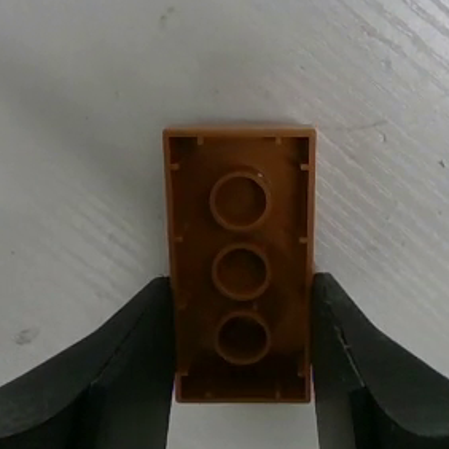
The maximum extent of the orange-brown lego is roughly 6.2 cm.
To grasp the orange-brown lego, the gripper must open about 3.1 cm.
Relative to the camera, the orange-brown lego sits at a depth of 13.5 cm.
